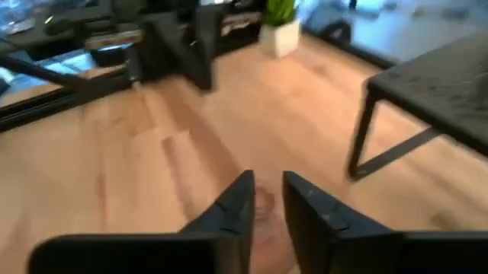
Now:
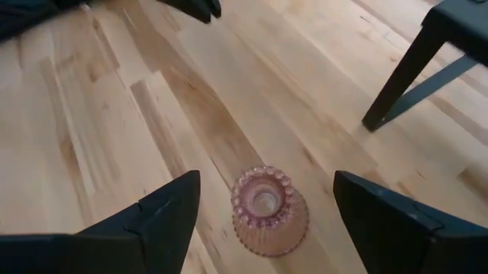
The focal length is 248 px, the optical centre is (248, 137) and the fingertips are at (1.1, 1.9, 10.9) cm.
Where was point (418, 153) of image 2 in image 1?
[395, 200]
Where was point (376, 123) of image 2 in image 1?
[354, 173]
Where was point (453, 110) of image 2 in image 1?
[423, 170]
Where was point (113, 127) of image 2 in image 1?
[141, 169]
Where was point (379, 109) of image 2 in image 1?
[354, 158]
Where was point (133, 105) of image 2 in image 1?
[160, 154]
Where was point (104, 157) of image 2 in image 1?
[128, 191]
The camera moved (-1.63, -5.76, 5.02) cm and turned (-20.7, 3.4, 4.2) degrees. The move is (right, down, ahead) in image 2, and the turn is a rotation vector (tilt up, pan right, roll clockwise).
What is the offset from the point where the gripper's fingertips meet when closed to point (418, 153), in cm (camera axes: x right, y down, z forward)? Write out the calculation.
Match in image 1: (395, 200)
Lens distortion: small
Corrected for the turn = (395, 200) rotated by (20.7, -3.4, -4.2) degrees = (374, 99)
Parallax in y = 99 - 153 = -54 px
Pixels from centre = 99 - 137 = -38 px
Depth = (focal length * move down - pixels from centre * move ahead) / parallax = (248 * (-5.76) - (-38) * 5.02) / (-54) = (-1428.48 - (-190.76)) / (-54) = -1237.72 / (-54) = 22.9 cm
Right of the camera: about 16.0 cm
Down from the camera: about 1.5 cm
Offset = (right, down, depth) - fingertips = (16.0, 1.5, 22.9) - (1.1, 1.9, 10.9) = (14.9, -0.4, 12.0) cm
If I closed now, would that point be between the fingertips? no
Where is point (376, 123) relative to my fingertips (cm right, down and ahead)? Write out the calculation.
Match in image 1: (354, 173)
Lens distortion: small
Corrected for the turn = (354, 173) rotated by (20.7, -3.4, -4.2) degrees = (338, 75)
Parallax in y = 75 - 123 = -48 px
Pixels from centre = 75 - 137 = -62 px
Depth = (focal length * move down - pixels from centre * move ahead) / parallax = (248 * (-5.76) - (-62) * 5.02) / (-48) = (-1428.48 - (-311.24)) / (-48) = -1117.24 / (-48) = 23.3 cm
Right of the camera: about 12.2 cm
Down from the camera: about -1.4 cm
Offset = (right, down, depth) - fingertips = (12.2, -1.4, 23.3) - (1.1, 1.9, 10.9) = (11.1, -3.3, 12.4) cm
If I closed now, would that point be between the fingertips? no
